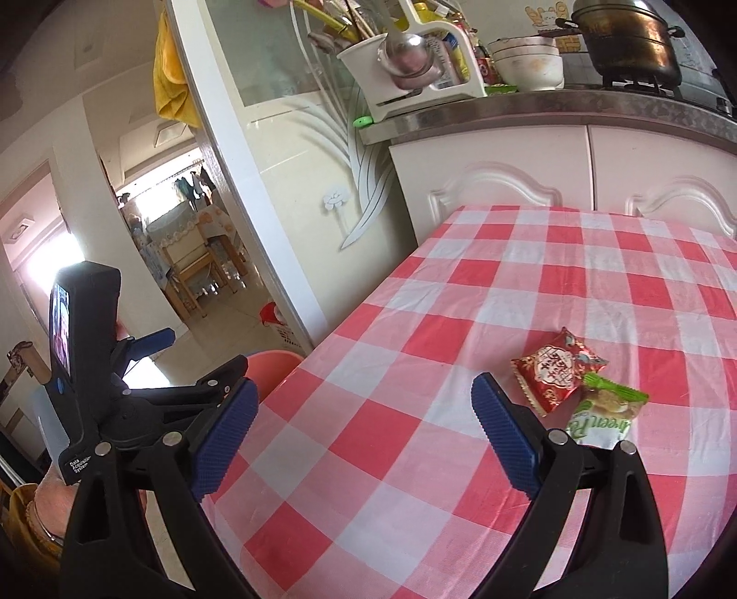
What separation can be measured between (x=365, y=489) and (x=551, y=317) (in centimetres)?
21.5

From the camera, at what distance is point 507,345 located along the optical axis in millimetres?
221

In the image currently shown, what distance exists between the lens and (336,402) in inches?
9.43

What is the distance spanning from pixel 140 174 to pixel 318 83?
17.106 feet

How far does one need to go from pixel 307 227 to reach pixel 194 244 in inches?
75.18

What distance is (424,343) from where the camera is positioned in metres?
0.260

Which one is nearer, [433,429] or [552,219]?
[433,429]

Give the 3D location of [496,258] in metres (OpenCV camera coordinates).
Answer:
(0.168, -0.054, 0.330)

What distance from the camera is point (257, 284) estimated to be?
2.288 metres

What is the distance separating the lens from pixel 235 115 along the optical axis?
351mm

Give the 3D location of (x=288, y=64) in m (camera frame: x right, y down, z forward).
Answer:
(-0.158, -0.489, 0.417)

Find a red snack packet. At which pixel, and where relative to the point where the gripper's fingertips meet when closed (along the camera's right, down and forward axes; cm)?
(554, 371), offset (13.3, 1.4, 3.3)

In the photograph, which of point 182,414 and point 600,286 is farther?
point 600,286

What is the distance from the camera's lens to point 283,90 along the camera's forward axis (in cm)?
43.2

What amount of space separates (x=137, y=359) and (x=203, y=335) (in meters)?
1.930

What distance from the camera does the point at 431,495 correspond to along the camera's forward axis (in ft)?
0.477

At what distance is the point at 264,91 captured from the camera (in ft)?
1.330

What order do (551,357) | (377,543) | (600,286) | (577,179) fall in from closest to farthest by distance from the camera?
(377,543)
(551,357)
(600,286)
(577,179)

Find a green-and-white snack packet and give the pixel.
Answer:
[603, 415]
